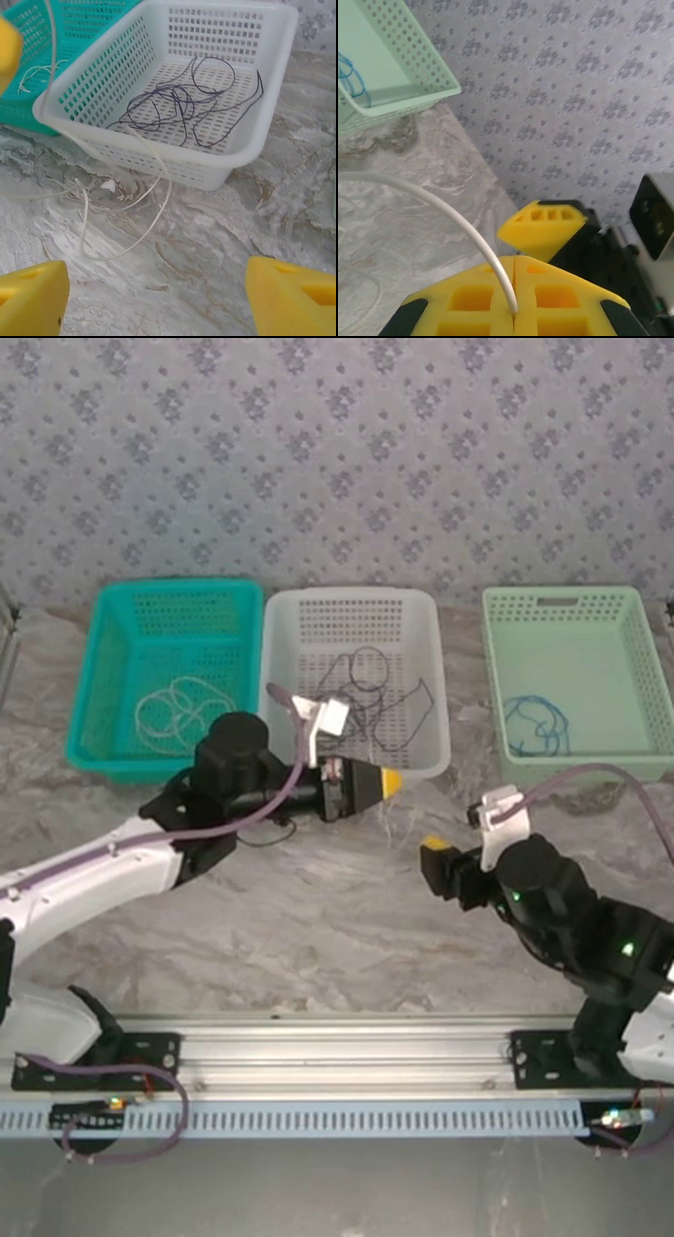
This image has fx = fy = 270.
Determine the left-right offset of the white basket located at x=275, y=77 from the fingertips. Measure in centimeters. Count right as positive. 13.5
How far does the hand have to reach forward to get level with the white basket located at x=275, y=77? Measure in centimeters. 24.6
